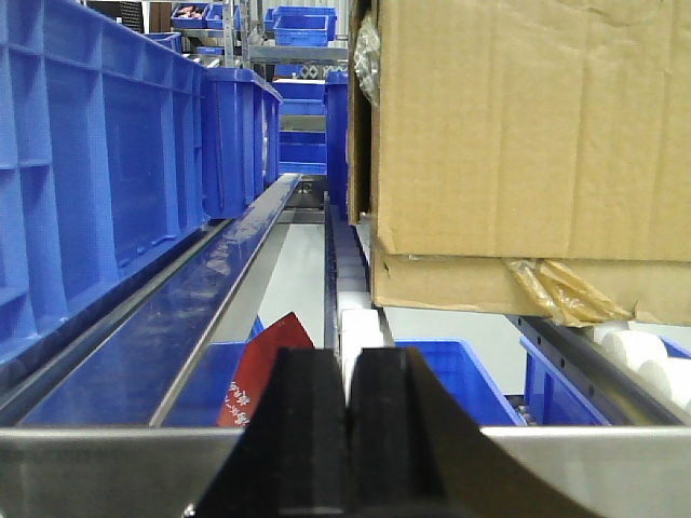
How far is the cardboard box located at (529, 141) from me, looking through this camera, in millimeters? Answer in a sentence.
Seen from the camera, the cardboard box located at (529, 141) lies at a depth of 289 millimeters.
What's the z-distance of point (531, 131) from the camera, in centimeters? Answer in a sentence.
Relative to the camera, point (531, 131) sits at a depth of 28.8 centimeters.
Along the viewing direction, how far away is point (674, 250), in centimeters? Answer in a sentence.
Seen from the camera, point (674, 250) lies at a depth of 29.6 centimeters.
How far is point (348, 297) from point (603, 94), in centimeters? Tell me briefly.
The straight-line distance between point (348, 297) and point (603, 94) is 18.9 centimeters.
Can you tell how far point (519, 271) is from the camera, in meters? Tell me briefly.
Point (519, 271) is at a depth of 0.305 meters.
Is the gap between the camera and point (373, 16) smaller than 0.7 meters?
yep
